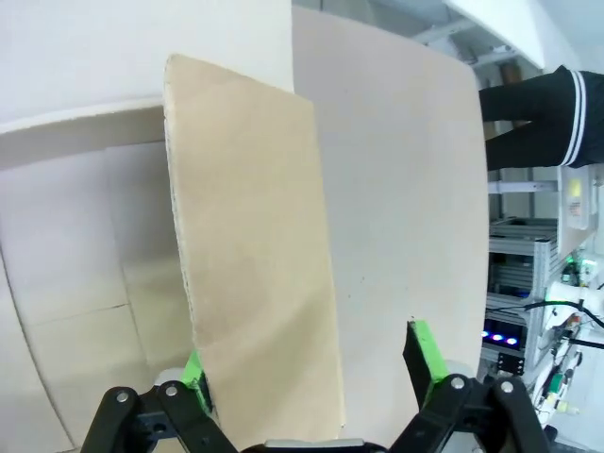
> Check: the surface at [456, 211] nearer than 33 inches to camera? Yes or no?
Yes.
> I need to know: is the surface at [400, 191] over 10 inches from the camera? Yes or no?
Yes.
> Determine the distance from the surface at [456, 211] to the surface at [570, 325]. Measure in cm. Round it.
163 centimetres.
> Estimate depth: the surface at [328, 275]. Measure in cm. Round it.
21 centimetres.
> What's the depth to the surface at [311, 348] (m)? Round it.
0.20 metres.
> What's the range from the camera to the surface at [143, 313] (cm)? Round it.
25 centimetres.
